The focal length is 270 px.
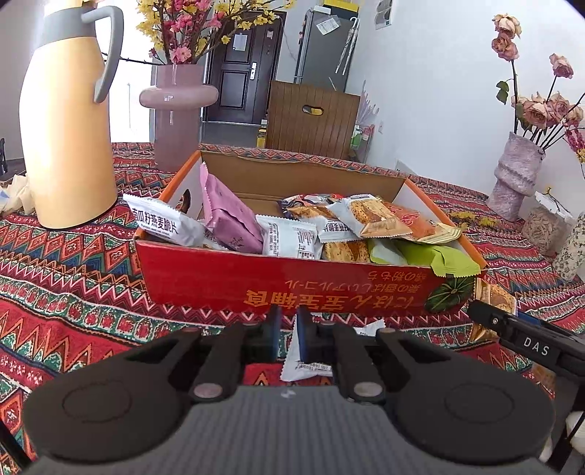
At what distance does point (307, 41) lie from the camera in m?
2.337

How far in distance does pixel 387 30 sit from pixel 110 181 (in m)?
2.274

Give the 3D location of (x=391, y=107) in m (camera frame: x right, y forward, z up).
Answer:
(0.704, 1.629, 0.941)

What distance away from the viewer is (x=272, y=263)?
191 mm

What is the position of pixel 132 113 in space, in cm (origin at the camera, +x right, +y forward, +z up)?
(-156.7, 218.4, 130.6)

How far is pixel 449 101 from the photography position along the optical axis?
1.013 m

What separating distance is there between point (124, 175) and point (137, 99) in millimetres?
2446

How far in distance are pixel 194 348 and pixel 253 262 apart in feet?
0.361

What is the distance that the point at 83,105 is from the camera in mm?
220

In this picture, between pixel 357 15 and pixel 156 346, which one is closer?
pixel 156 346

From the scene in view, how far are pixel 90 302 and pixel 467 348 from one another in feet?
1.220

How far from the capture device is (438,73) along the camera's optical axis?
1.058m

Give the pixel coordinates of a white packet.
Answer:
[294,364]

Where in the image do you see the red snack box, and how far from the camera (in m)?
(292, 280), 0.203 m

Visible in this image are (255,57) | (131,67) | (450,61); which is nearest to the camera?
(450,61)

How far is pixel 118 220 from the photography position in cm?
30.4

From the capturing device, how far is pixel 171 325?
0.204 metres

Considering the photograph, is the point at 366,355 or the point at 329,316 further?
the point at 329,316

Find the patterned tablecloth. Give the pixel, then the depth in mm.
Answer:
[65, 263], 229 mm

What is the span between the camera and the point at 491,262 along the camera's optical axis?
1.225 feet
